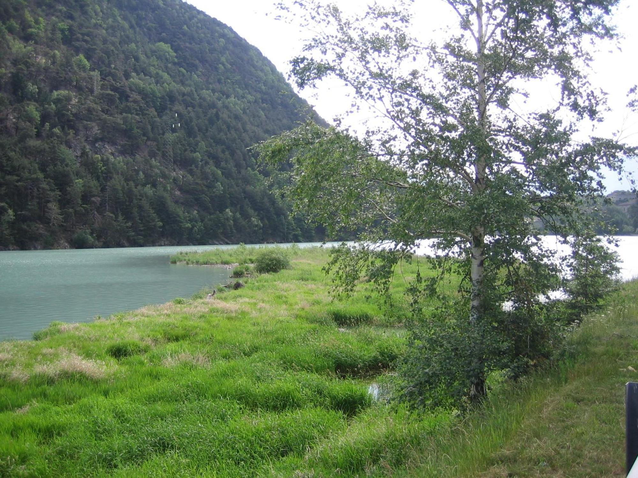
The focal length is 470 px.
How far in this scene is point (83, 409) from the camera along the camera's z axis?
26.2ft

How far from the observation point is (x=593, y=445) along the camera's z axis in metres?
4.41

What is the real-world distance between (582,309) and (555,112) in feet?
16.9

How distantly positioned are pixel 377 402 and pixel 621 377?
13.1 feet

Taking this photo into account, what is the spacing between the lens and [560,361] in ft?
22.2

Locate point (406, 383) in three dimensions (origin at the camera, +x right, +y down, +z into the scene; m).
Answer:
(1.30, 2.15, 6.97)

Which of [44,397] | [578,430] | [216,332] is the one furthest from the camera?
[216,332]

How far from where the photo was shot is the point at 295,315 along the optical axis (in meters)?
16.2

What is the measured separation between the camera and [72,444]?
680 centimetres

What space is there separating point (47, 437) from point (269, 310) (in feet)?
33.3

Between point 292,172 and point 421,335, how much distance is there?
375 centimetres

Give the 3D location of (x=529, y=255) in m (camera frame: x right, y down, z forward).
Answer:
(3.02, 0.24, 6.73)

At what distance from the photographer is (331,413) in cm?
796

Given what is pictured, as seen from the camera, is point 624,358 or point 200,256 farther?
point 200,256

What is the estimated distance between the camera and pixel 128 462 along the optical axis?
252 inches

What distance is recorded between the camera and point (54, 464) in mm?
6391

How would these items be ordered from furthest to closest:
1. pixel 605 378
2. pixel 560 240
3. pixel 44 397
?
pixel 44 397 → pixel 560 240 → pixel 605 378

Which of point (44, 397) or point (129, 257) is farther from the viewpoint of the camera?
point (129, 257)

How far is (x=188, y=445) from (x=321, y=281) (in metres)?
19.4

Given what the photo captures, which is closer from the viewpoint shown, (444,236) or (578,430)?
(578,430)

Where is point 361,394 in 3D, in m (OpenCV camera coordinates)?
(0.79, 2.92, 8.80)

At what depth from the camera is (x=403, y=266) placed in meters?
31.1

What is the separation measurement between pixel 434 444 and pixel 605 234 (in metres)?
4.27
